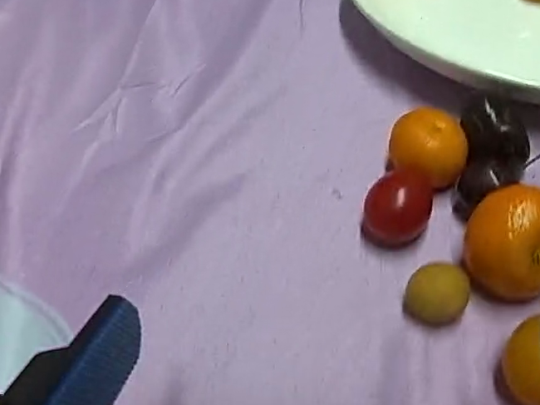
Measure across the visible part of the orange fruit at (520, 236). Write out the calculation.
Actual size: about 4.6 cm
Opposite edges: (500, 298), (537, 187)
Size in the image = sqrt((537 - 500)^2 + (298 - 187)^2) = 117 px
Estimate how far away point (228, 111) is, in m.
0.282
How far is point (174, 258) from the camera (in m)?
0.216
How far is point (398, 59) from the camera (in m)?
0.313
